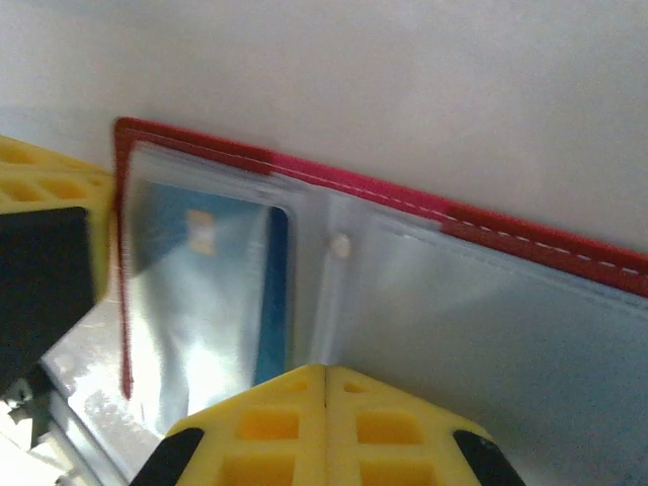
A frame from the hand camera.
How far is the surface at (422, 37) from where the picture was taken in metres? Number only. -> 0.071
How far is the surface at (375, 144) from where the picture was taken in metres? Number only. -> 0.081
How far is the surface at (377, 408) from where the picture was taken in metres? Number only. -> 0.071
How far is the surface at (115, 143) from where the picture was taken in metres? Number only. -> 0.127
